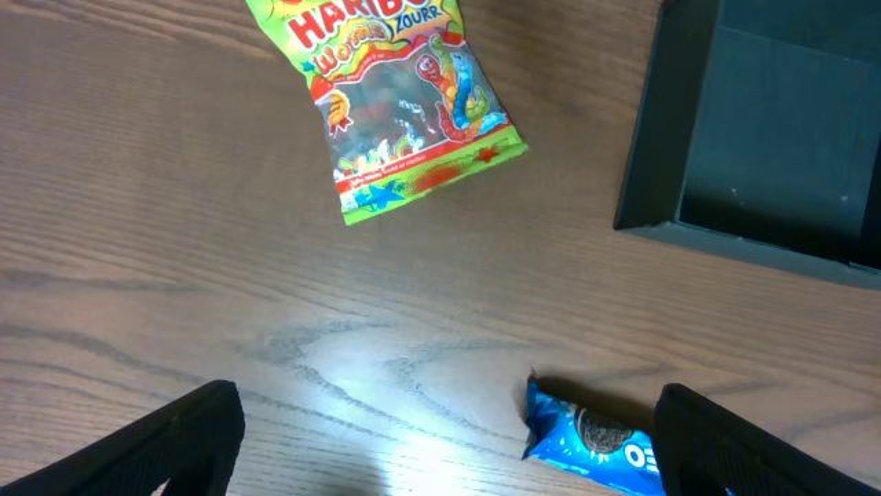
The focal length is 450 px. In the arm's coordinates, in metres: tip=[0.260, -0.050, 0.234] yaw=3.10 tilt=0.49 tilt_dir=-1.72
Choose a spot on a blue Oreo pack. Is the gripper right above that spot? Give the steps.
Blue Oreo pack: pixel (580, 441)
Spot straight below the gripper: (422, 303)
Gap right in the image ≈ 0.107 m
Gap up in the image ≈ -0.088 m
Image right, in the arm's axes = (cos(yaw), sin(yaw)) = (cos(3.10), sin(3.10)) = (-0.999, 0.042)
Image up, in the arm's axes = (-sin(yaw), cos(yaw)) = (-0.042, -0.999)
Move = gap right × image right + gap up × image up = 0.107 × (-0.999, 0.042) + (-0.088) × (-0.042, -0.999) = (-0.103, 0.092) m
Goal = tip + move = (0.260, -0.050) + (-0.103, 0.092) = (0.157, 0.042) m
Distance to move = √((-0.103)² + 0.092²) = 0.138 m
Lined up (within 0.02 m)? 0.138 ≥ 0.02, so no
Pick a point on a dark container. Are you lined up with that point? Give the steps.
Dark container: pixel (753, 178)
Spot straight below the gripper: (422, 303)
Gap right in the image ≈ 0.257 m
Gap up in the image ≈ 0.101 m
Image right, in the arm's axes = (cos(yaw), sin(yaw)) = (cos(3.10), sin(3.10)) = (-0.999, 0.042)
Image up, in the arm's axes = (-sin(yaw), cos(yaw)) = (-0.042, -0.999)
Move = gap right × image right + gap up × image up = 0.257 × (-0.999, 0.042) + 0.101 × (-0.042, -0.999) = (-0.261, -0.090) m
Goal = tip + move = (0.260, -0.050) + (-0.261, -0.090) = (-0.001, -0.140) m
Distance to move = √((-0.261)² + (-0.090)²) = 0.276 m
Lined up (within 0.02 m)? 0.276 ≥ 0.02, so no
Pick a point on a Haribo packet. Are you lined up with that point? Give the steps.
Haribo packet: pixel (420, 130)
Spot straight below the gripper: (422, 303)
Gap right in the image ≈ -0.004 m
Gap up in the image ≈ 0.123 m
Image right, in the arm's axes = (cos(yaw), sin(yaw)) = (cos(3.10), sin(3.10)) = (-0.999, 0.042)
Image up, in the arm's axes = (-sin(yaw), cos(yaw)) = (-0.042, -0.999)
Move = gap right × image right + gap up × image up = -0.004 × (-0.999, 0.042) + 0.123 × (-0.042, -0.999) = (-0.001, -0.123) m
Goal = tip + move = (0.260, -0.050) + (-0.001, -0.123) = (0.259, -0.173) m
Distance to move = √((-0.001)² + (-0.123)²) = 0.123 m
Lined up (within 0.02 m)? 0.123 ≥ 0.02, so no
